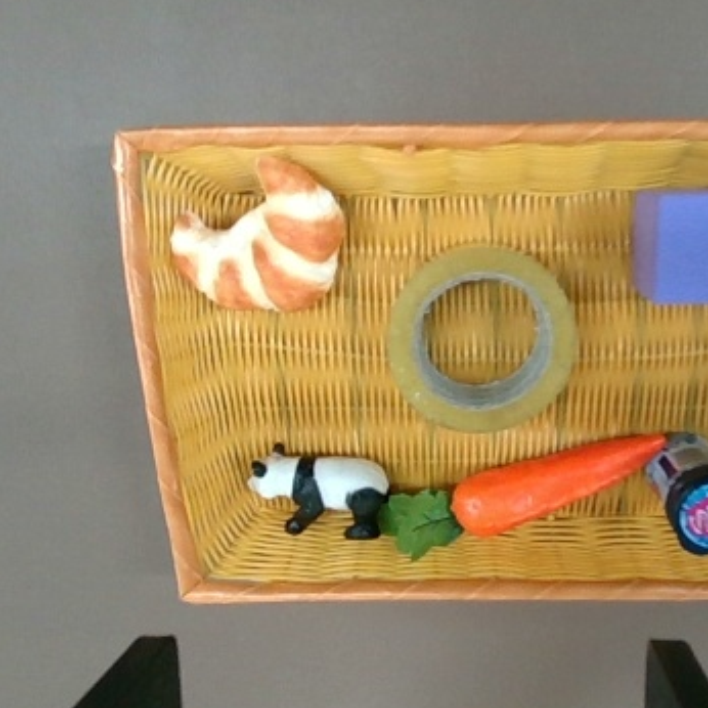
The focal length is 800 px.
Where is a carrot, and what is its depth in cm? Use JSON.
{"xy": [500, 500], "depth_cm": 50.7}
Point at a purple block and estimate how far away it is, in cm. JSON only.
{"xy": [698, 240], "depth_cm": 43.6}
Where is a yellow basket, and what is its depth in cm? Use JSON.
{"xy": [240, 383], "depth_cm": 52.1}
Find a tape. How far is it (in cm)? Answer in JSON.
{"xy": [500, 404], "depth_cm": 47.6}
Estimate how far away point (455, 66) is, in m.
0.479
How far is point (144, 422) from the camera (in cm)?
53.4
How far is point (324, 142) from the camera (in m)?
0.430
